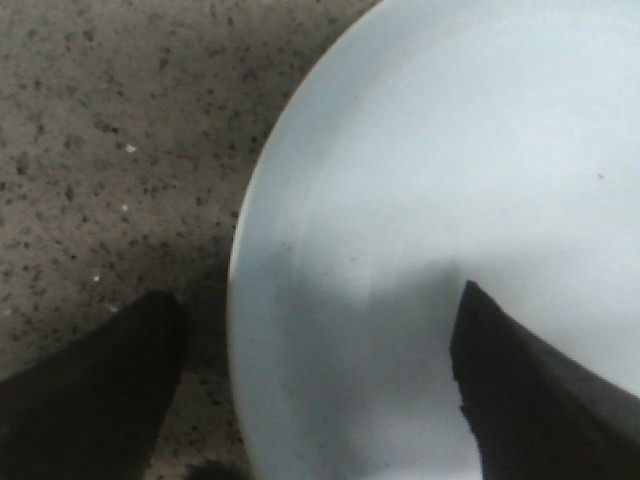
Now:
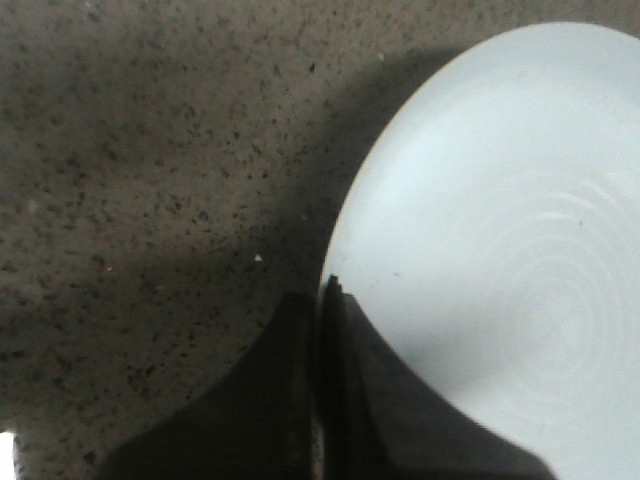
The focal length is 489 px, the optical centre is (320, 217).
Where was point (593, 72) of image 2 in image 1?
out of view
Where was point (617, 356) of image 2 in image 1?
out of view
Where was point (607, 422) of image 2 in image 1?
out of view
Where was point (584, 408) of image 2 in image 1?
out of view
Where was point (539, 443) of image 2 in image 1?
out of view
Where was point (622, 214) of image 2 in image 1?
out of view
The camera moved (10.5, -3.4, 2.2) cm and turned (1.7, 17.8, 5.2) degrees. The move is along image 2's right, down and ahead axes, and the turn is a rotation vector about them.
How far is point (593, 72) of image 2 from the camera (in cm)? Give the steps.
In image 1: out of view, so can't triangulate
Depth ≈ 18.1 cm
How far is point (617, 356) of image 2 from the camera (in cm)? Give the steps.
In image 1: out of view, so can't triangulate
Depth ≈ 18.8 cm
